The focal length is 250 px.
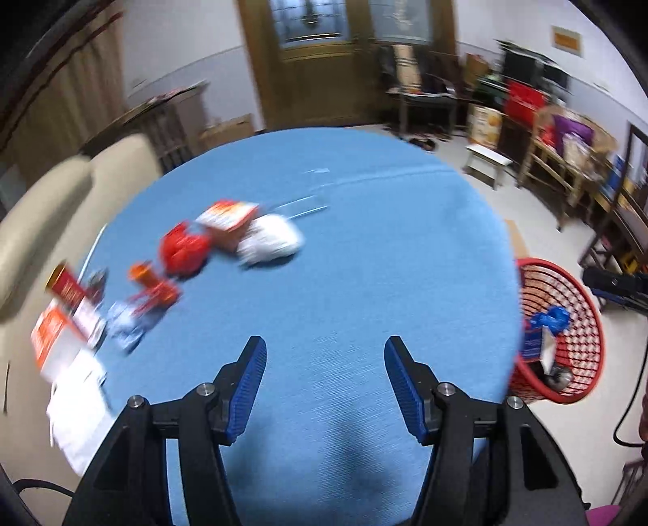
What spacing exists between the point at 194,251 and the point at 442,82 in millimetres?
2730

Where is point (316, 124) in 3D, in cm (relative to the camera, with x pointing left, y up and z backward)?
(7.2, 165.0, -231.7)

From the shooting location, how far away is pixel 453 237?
28.4cm

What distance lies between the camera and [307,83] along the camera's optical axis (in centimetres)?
194.6

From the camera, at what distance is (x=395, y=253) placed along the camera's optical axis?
28.0cm

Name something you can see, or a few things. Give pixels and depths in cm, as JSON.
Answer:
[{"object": "red crumpled ball", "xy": [184, 251], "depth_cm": 27.5}, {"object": "white crumpled wad", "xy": [271, 240], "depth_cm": 27.0}]

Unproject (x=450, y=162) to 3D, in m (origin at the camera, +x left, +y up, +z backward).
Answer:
(-0.997, 0.904, -1.619)

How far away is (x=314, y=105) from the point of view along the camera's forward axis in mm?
2157

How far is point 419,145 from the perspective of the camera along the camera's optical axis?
1.810 m

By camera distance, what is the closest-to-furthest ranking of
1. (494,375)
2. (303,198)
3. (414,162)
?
(494,375)
(303,198)
(414,162)

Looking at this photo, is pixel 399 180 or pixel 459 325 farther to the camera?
pixel 399 180

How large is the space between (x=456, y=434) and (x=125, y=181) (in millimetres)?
941

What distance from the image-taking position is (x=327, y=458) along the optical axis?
15.6 cm

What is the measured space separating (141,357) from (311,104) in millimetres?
2700

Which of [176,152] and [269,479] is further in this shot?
[176,152]

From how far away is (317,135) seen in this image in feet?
1.871

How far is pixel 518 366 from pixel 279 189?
44.4 centimetres

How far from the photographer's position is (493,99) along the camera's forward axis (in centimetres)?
165.2
